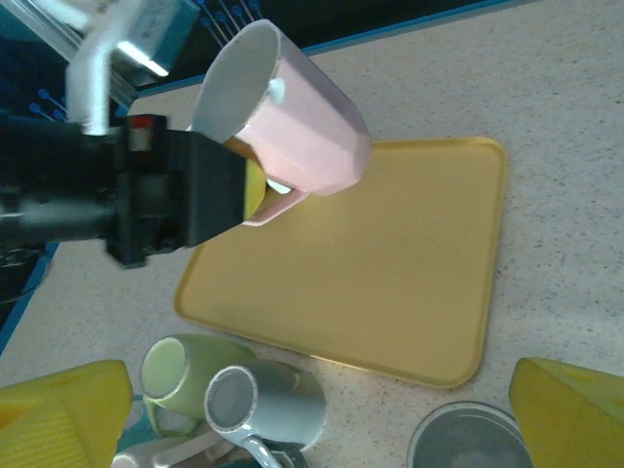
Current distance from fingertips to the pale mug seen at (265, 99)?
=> About 155 millimeters from the pale mug seen at (265, 99).
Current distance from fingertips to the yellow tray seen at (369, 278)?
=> About 320 millimeters from the yellow tray seen at (369, 278).
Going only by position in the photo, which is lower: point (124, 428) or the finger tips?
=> In the photo, point (124, 428) appears lower than the finger tips.
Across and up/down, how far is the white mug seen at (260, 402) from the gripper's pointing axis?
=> In the gripper's frame, pointing the fingers straight at the white mug seen at (260, 402) calls for a shift of 43 millimeters to the left and 173 millimeters down.
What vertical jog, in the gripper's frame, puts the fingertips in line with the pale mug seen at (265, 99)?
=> For the arm to point straight at the pale mug seen at (265, 99), its up/down shift in gripper coordinates is 49 millimeters up.
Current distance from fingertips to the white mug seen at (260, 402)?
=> About 227 millimeters from the white mug seen at (260, 402).
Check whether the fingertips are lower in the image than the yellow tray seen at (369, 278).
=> Yes.
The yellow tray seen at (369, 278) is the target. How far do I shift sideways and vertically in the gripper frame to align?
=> To line the gripper up with the yellow tray seen at (369, 278) in its own frame, it should move 57 millimeters to the right and 147 millimeters down.
